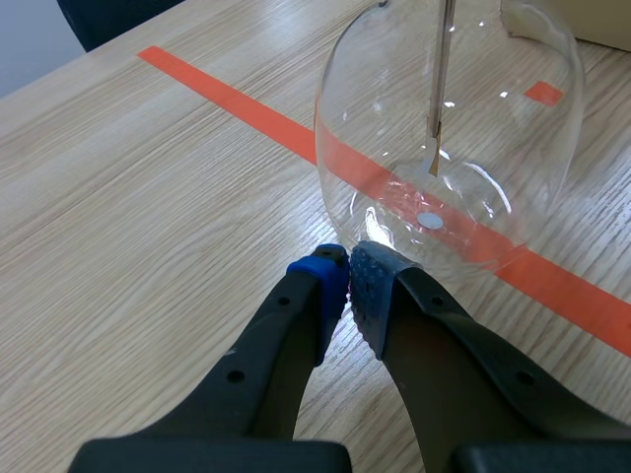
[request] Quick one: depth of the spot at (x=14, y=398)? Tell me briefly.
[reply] The spot at (x=14, y=398) lies at roughly 171 mm from the camera.
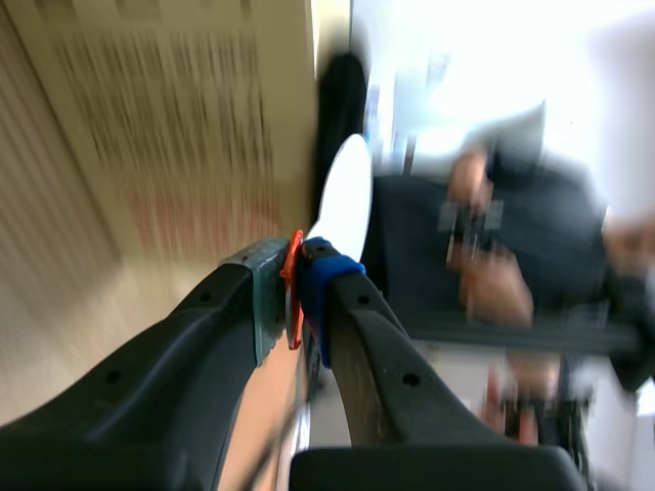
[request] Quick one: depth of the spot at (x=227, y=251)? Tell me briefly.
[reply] The spot at (x=227, y=251) lies at roughly 181 mm from the camera.
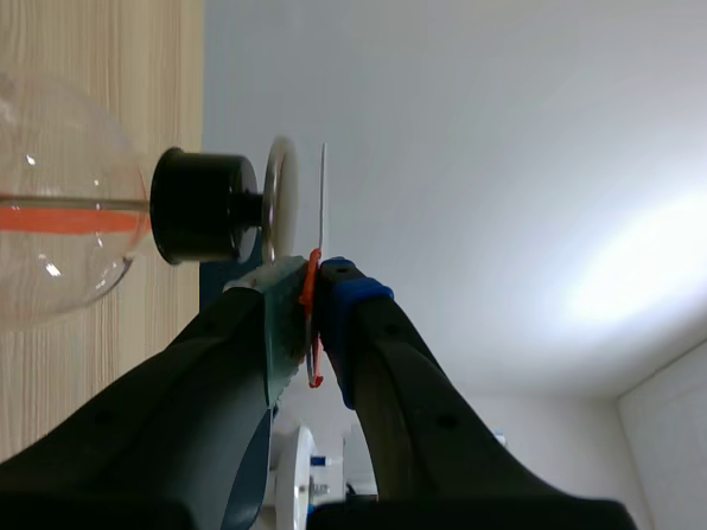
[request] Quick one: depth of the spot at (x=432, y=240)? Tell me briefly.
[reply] The spot at (x=432, y=240) lies at roughly 1688 mm from the camera.
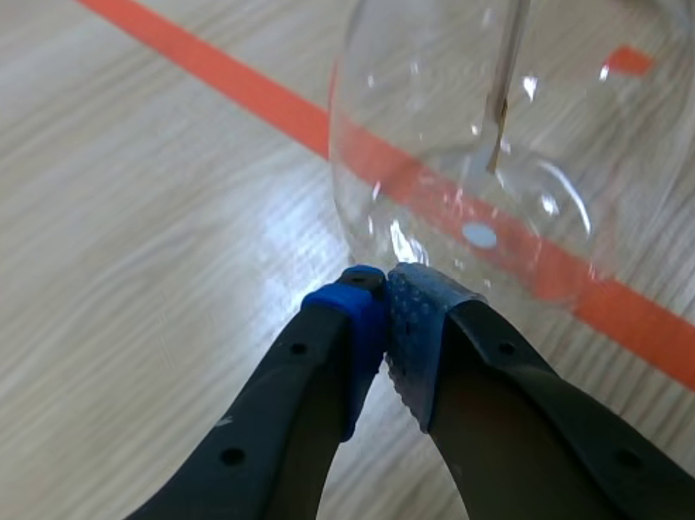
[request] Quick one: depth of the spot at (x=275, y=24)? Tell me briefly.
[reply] The spot at (x=275, y=24) lies at roughly 274 mm from the camera.
